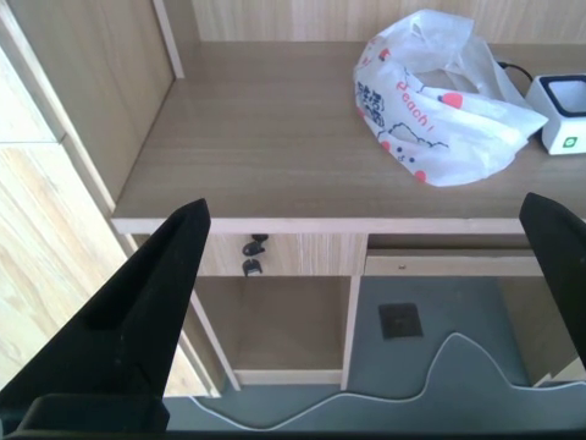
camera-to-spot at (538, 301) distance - 89.6 centimeters.
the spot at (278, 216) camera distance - 46.5 centimeters.
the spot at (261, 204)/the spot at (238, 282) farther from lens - The spot at (238, 282).
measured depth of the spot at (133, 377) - 8.5 centimeters.
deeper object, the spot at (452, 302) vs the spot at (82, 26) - The spot at (452, 302).
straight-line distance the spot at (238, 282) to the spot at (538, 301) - 70.3 centimeters.
